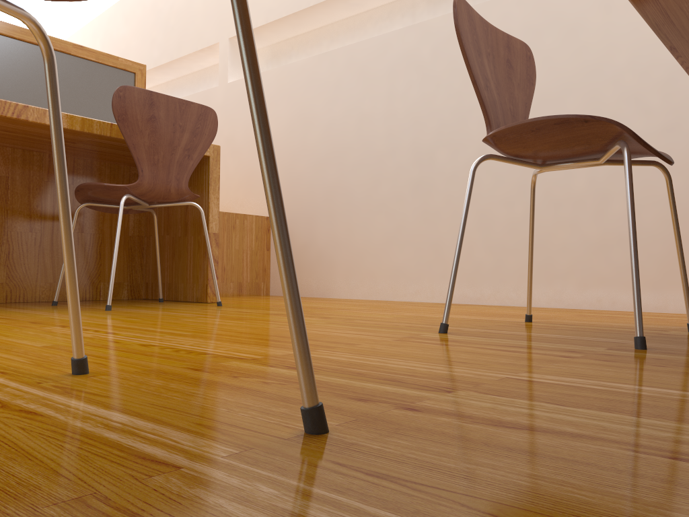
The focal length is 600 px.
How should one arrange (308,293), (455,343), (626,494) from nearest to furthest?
1. (626,494)
2. (455,343)
3. (308,293)

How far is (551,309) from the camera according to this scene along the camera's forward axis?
208 centimetres

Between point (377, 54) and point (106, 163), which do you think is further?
point (377, 54)

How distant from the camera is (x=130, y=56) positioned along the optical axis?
163 inches

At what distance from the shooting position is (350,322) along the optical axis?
1.41 m

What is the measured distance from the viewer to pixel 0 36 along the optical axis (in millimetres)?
2169

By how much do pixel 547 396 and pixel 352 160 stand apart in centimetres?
233

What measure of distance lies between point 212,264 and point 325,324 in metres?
0.83

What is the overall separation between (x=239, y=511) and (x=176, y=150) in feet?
5.96

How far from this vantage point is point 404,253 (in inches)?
103

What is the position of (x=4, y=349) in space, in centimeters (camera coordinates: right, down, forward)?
(-49, 13, 86)

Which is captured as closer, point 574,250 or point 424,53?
point 574,250

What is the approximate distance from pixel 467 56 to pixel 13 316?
1.26 metres

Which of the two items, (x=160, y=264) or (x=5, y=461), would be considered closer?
(x=5, y=461)

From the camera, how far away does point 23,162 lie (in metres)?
2.18

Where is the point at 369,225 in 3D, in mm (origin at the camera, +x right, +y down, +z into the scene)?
(115, -152, 2731)

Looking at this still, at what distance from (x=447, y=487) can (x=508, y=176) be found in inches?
83.0

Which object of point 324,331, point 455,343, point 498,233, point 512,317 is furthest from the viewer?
point 498,233

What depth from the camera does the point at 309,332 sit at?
1169 mm

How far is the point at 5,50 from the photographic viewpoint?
2180 millimetres

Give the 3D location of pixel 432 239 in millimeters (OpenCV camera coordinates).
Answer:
(370, -78, 2513)

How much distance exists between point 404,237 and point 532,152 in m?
1.44

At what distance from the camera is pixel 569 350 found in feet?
3.02
